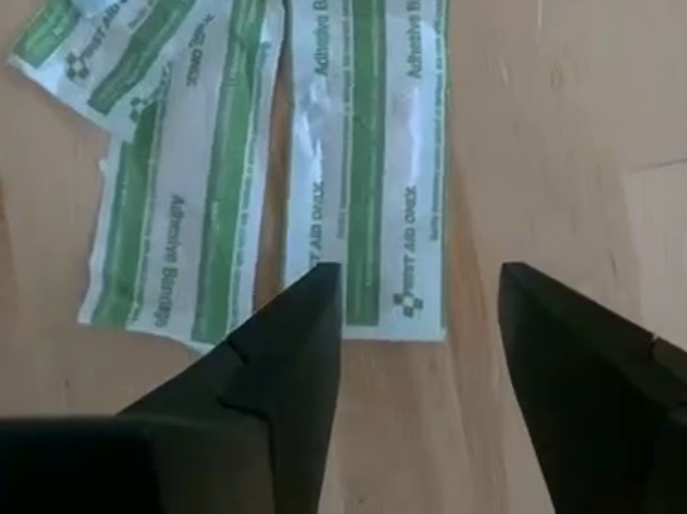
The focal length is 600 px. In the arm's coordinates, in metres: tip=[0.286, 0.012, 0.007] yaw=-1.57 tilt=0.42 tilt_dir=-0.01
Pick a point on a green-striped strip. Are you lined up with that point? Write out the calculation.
Green-striped strip: pixel (367, 148)
Where the gripper would land: (421, 276)
Offset right in the picture ≈ -0.012 m
Offset up in the picture ≈ 0.027 m
Picture right, in the arm's axes = (cos(yaw), sin(yaw)) = (cos(-1.57), sin(-1.57)) = (0.001, -1.000)
Picture up, in the arm's axes = (-sin(yaw), cos(yaw)) = (1.000, 0.001)
Move = offset right × picture right + offset up × picture up = -0.012 × (0.001, -1.000) + 0.027 × (1.000, 0.001) = (0.027, 0.012) m
Goal = tip + move = (0.286, 0.012) + (0.027, 0.012) = (0.313, 0.024) m
Length of the move = √(0.027² + 0.012²) = 0.030 m
Lined up (within 0.02 m)? 0.030 ≥ 0.02, so no
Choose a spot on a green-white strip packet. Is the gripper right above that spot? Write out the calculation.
Green-white strip packet: pixel (367, 194)
Where the gripper would land: (421, 276)
Offset right in the picture ≈ -0.012 m
Offset up in the picture ≈ 0.017 m
Picture right, in the arm's axes = (cos(yaw), sin(yaw)) = (cos(-1.57), sin(-1.57)) = (0.001, -1.000)
Picture up, in the arm's axes = (-sin(yaw), cos(yaw)) = (1.000, 0.001)
Move = offset right × picture right + offset up × picture up = -0.012 × (0.001, -1.000) + 0.017 × (1.000, 0.001) = (0.017, 0.012) m
Goal = tip + move = (0.286, 0.012) + (0.017, 0.012) = (0.303, 0.024) m
Length of the move = √(0.017² + 0.012²) = 0.021 m
Lined up (within 0.02 m)? 0.021 ≥ 0.02, so no
